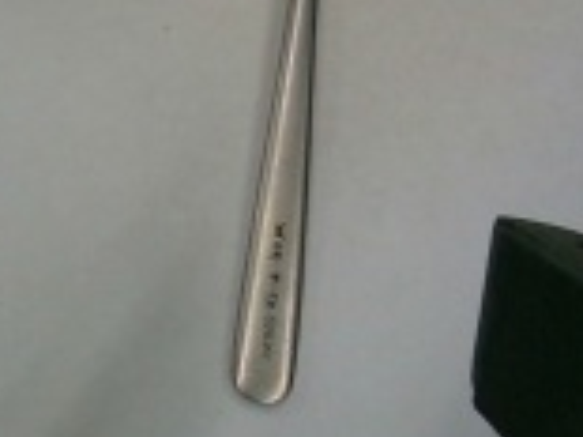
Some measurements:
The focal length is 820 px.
Query: Any idea how far the surface at (x=171, y=250) is from the fork at (x=291, y=96)? Reply in plain English.
Result: Roughly 4.7 centimeters.
Query: Which is closest to the camera between the surface at (x=329, y=307) and the surface at (x=532, y=310)? Reply in plain English.
Result: The surface at (x=532, y=310) is nearer the lens.
Query: is the surface at (x=306, y=288) closer than 10 centimeters to the camera
Reply YES or NO.
Result: NO.
Query: I'd like the distance from the camera to the fork at (x=291, y=96). Reply in plain English.
Result: I'd say 19.5 centimeters.
Query: How far is the surface at (x=370, y=420) from the surface at (x=235, y=92)? Reply in plain English.
Result: Just about 7.9 centimeters.
Query: Estimate how far from the lens the surface at (x=171, y=5) is. Reply in plain English.
Result: 19.8 centimeters, roughly.
Query: Depth reading at the surface at (x=235, y=92)? Reply in plain English.
Result: The camera is 19.4 centimeters from the surface at (x=235, y=92).
